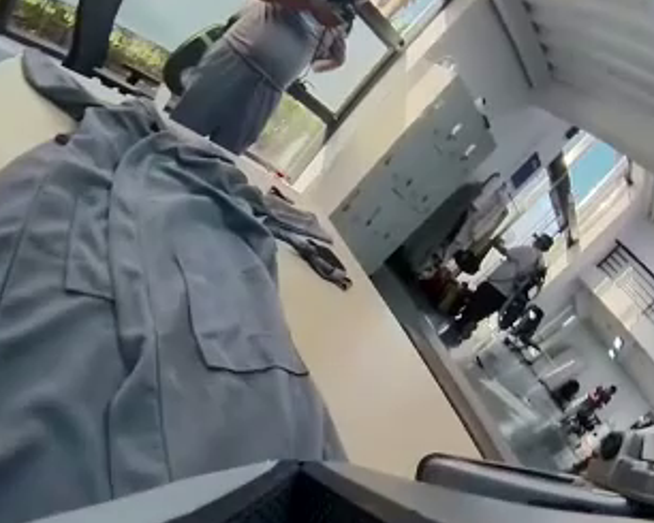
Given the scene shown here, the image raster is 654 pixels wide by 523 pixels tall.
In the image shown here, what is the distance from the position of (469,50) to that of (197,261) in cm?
299.3

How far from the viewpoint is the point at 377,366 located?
1.784 ft

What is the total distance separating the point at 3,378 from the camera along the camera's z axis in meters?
0.140

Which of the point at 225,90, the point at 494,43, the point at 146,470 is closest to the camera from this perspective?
the point at 146,470

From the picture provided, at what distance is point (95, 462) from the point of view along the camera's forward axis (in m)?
0.150

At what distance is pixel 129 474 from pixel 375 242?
2696 millimetres

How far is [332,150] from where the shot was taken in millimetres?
2654

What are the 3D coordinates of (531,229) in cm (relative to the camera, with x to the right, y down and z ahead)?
(344.8, -60.5, 508.7)

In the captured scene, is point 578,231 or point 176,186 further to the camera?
point 578,231

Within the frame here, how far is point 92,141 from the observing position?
1.297ft

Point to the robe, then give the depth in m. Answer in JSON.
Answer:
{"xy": [78, 344], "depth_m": 0.200}

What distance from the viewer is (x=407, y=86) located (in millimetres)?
2303

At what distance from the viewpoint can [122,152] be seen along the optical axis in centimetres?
45.4

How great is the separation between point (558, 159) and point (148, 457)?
5513mm

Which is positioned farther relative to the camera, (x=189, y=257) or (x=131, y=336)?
(x=189, y=257)

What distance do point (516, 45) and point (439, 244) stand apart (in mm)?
2009

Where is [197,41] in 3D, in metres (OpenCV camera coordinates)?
(-0.600, -1.098, 1.371)

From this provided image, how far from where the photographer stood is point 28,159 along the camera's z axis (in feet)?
0.988
